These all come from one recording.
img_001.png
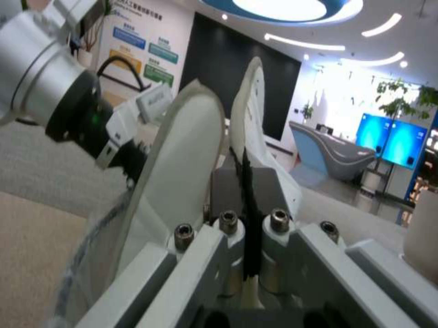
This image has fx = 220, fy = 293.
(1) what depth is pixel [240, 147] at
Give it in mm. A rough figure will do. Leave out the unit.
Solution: 136
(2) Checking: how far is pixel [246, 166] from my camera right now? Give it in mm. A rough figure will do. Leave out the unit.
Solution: 126
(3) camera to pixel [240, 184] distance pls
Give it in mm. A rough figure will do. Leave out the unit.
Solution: 120
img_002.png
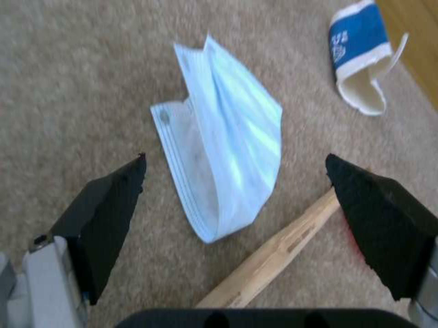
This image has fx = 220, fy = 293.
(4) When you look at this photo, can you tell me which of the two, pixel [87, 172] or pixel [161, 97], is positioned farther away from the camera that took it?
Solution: pixel [161, 97]
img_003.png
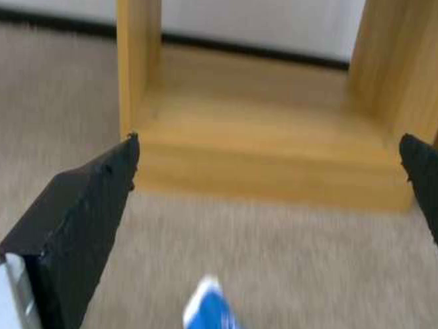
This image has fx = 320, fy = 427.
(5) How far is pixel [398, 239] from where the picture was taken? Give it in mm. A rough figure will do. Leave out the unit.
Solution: 547
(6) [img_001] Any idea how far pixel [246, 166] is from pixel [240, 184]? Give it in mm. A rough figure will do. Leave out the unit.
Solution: 11
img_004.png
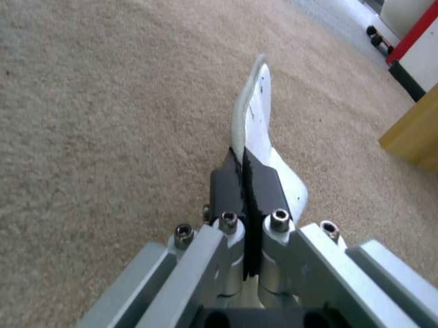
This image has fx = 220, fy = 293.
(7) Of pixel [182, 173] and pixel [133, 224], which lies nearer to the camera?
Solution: pixel [133, 224]
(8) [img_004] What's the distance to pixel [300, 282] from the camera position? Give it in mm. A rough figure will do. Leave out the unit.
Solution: 79
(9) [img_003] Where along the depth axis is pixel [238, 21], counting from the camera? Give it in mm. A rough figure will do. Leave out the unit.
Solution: 1063
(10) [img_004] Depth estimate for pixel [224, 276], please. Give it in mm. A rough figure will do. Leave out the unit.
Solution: 84
